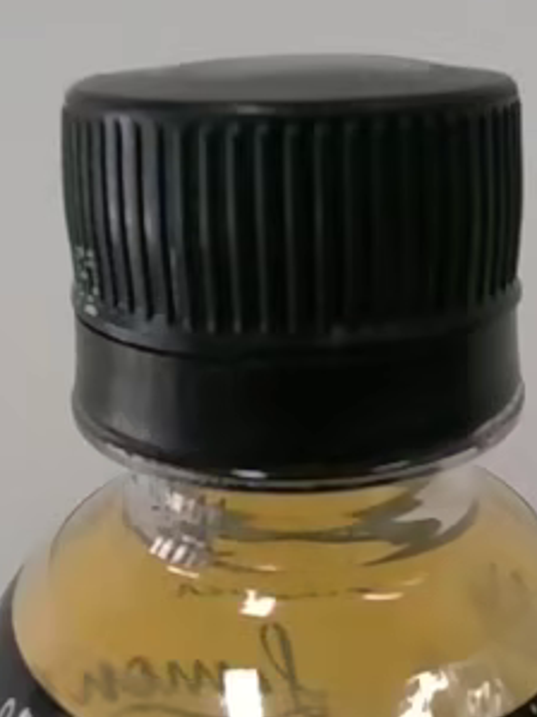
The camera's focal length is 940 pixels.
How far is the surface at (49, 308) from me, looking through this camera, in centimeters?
26.3 cm
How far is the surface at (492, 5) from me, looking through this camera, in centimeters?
23.8 cm
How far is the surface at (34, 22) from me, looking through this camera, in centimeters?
25.5 cm
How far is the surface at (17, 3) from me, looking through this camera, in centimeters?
25.4 cm
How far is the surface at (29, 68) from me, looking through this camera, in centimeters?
25.7 cm
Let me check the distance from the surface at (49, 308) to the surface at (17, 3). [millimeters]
78 mm
